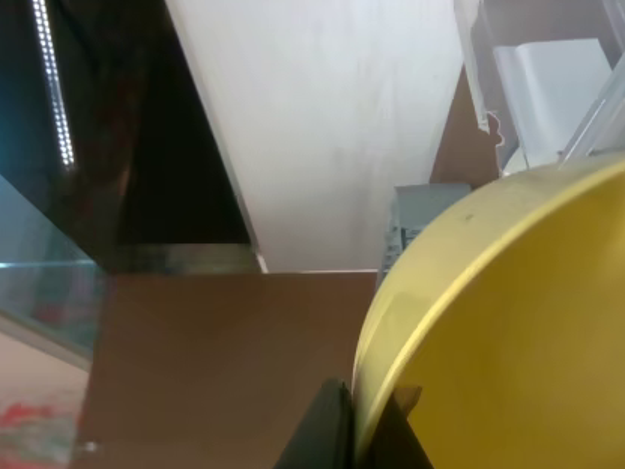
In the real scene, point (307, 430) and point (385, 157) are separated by 804 mm, point to point.
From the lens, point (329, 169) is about 885 mm away.
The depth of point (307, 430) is 72 mm.
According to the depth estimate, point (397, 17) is 589 mm from the camera.
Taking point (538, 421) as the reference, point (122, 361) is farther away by 996 mm.
